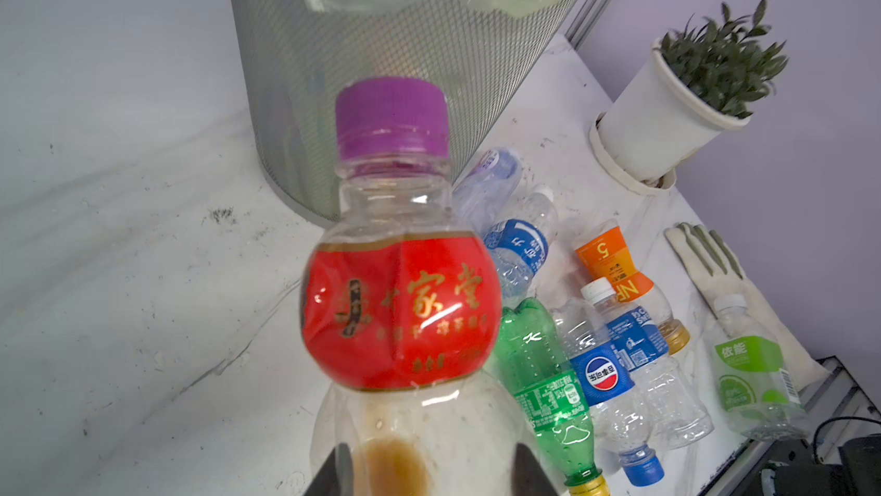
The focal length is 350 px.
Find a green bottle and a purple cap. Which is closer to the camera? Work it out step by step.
Green bottle: at (537, 373), depth ≈ 30.0 cm
Purple cap: at (391, 113), depth ≈ 8.7 cm
Comparison: 8.7 < 30.0
Answer: purple cap
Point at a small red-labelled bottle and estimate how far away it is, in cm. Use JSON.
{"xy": [401, 287], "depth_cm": 7.9}
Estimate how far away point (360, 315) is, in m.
0.080
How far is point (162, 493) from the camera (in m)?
0.224
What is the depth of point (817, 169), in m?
0.526
